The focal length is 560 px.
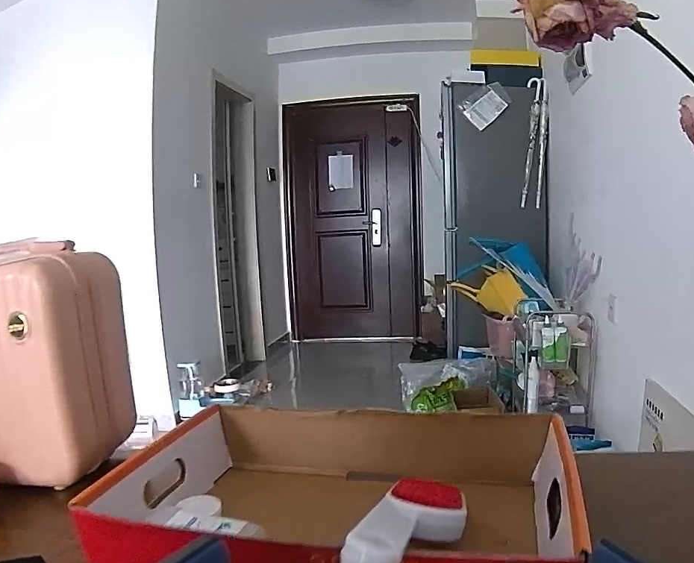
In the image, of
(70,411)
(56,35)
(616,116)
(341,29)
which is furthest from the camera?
(341,29)

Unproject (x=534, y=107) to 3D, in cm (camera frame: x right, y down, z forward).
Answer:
(98.2, -99.7, 284.2)

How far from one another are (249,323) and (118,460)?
3642mm

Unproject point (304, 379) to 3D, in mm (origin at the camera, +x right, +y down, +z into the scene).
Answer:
(-299, 667, 3795)

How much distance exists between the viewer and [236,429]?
1.771 feet

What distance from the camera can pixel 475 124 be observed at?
115.00 inches

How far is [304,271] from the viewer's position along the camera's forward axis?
497.0cm

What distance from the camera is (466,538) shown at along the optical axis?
38.5 centimetres

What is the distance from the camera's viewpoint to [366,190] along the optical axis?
4.827m

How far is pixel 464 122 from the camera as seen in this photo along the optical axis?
2935 mm

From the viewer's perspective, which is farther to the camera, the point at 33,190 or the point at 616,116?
the point at 33,190

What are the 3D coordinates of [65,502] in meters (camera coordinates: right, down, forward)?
(-0.293, 0.204, 0.479)

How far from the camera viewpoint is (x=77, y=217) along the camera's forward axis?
281.7 centimetres

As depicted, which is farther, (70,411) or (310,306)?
(310,306)

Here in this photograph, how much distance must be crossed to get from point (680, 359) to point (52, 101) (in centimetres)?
324.6

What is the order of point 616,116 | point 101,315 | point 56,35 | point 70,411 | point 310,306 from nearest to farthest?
point 70,411
point 101,315
point 616,116
point 56,35
point 310,306

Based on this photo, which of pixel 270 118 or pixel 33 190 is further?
pixel 270 118

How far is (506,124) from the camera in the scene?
2.893m

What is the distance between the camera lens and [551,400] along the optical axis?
194.2 centimetres

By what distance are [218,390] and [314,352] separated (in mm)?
1576

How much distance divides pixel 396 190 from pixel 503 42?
169.8 cm

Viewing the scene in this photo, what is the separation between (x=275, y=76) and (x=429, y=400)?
3524mm

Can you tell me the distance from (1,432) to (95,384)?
4.79 inches
